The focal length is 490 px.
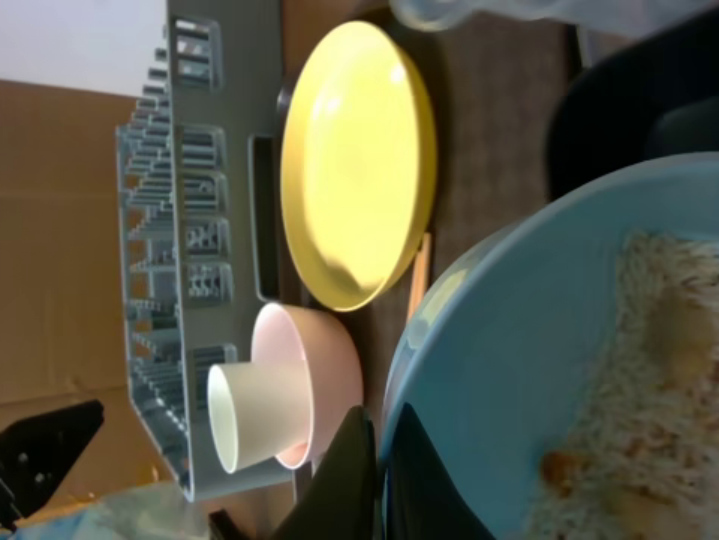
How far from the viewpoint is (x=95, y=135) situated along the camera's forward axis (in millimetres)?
962

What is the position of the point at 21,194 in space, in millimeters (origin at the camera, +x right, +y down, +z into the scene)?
(-625, -140, 907)

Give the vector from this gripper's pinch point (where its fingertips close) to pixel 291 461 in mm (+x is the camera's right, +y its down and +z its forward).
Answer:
(-51, 104, 258)

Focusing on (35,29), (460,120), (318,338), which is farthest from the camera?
(35,29)

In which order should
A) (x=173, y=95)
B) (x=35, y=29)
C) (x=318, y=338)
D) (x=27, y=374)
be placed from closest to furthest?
(x=318, y=338)
(x=173, y=95)
(x=35, y=29)
(x=27, y=374)

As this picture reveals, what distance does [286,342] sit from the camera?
40.5 centimetres

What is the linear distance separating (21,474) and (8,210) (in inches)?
26.67

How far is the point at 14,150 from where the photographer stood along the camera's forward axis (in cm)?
90.3

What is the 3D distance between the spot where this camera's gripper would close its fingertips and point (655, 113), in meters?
0.145

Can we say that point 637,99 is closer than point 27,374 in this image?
Yes

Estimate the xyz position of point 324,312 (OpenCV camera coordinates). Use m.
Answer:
(-0.027, 0.034, 0.384)

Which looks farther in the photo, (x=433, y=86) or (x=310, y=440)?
(x=310, y=440)

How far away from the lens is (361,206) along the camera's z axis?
33.2cm

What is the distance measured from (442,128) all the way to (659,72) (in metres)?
0.128

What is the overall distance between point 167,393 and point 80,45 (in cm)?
57.3

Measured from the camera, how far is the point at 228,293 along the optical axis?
16.79 inches

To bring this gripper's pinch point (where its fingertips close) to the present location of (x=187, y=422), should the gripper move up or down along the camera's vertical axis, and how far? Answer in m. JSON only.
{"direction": "down", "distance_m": 0.091}

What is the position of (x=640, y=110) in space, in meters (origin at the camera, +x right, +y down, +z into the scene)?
(0.093, -0.053, 0.157)

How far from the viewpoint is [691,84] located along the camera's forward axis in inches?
5.67

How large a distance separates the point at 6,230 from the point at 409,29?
3.005 feet

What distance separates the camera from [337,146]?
1.165 feet

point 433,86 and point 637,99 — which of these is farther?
point 433,86

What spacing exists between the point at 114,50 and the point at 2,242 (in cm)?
40.8

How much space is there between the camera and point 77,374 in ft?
3.109

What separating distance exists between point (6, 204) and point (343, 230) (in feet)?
2.753

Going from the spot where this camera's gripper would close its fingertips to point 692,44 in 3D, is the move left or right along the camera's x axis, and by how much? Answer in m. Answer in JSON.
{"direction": "right", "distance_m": 0.088}

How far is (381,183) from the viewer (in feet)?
1.016
